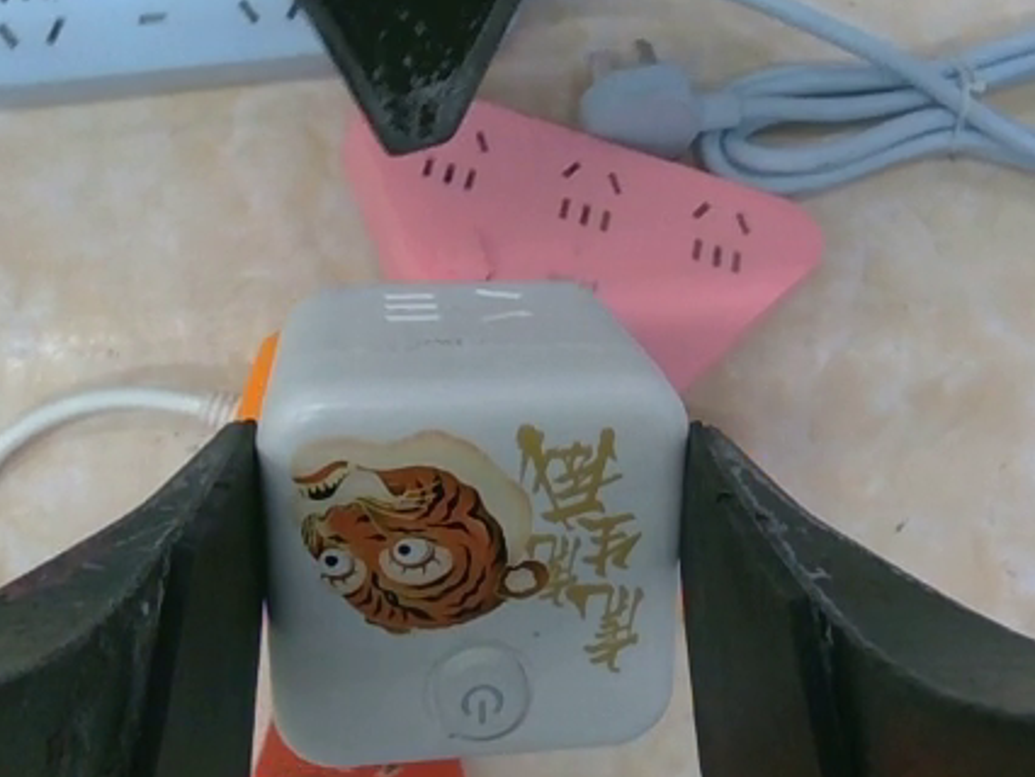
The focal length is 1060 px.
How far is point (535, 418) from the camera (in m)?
0.132
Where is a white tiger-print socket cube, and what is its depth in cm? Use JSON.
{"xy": [474, 418], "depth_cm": 13.1}
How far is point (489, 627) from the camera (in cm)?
13.8
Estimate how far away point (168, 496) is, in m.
0.116
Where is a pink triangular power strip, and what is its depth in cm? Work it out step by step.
Position in the image: (526, 202)
Edge pixels: (345, 164), (772, 306)
Apparent size = √((772 − 345)² + (306 − 164)²) = 450 px
Real size ≈ 13.5 cm
Depth = focal length × real size ÷ apparent size = 1060 × 13.5 ÷ 450 = 31.8 cm
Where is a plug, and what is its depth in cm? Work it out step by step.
Position in the image: (640, 103)
Edge pixels: (595, 81), (704, 114)
Apparent size = √((704 − 595)² + (114 − 81)²) = 114 px
Real size ≈ 3.6 cm
Depth = focal length × real size ÷ apparent size = 1060 × 3.6 ÷ 114 = 33.5 cm
